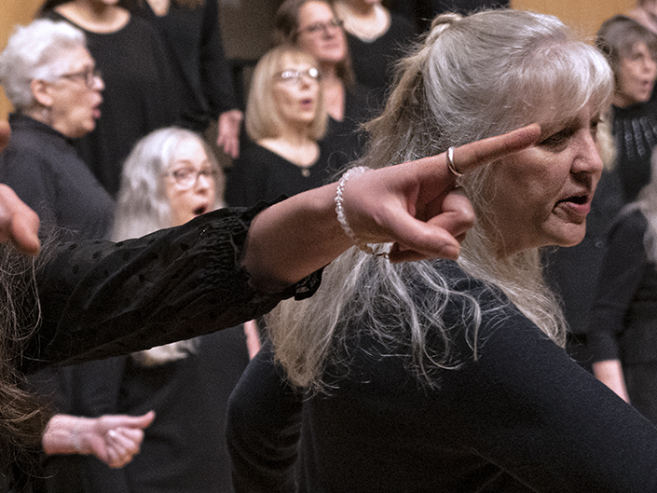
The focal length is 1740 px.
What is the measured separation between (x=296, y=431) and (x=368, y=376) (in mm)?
345

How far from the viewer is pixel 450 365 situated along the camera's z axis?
1.69 m

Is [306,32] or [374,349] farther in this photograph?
[306,32]

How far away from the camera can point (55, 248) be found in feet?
4.87

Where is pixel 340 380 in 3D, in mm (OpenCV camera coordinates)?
(11, 137, 1794)

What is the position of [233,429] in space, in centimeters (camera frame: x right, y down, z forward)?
(-12, 22, 214)

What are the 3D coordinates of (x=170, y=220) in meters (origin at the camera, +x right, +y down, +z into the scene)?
(-0.35, -0.06, 3.85)

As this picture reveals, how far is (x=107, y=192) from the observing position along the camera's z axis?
445 cm

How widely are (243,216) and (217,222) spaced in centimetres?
2

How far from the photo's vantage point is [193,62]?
18.0 feet

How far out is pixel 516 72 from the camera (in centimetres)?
182

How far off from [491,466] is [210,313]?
0.57 metres

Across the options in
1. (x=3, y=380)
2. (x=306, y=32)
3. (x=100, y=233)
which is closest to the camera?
(x=3, y=380)

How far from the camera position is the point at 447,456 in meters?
1.75

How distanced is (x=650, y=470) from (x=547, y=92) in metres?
0.43

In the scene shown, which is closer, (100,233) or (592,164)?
(592,164)

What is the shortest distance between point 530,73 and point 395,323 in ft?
0.97

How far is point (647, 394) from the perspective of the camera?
4.36 metres

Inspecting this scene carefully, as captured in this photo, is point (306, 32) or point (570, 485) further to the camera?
point (306, 32)

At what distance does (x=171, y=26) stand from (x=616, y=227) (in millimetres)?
1668

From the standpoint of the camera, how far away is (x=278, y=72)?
476 cm

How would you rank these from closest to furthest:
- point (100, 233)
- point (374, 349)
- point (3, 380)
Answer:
point (3, 380)
point (374, 349)
point (100, 233)

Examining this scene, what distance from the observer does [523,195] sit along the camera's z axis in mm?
1839
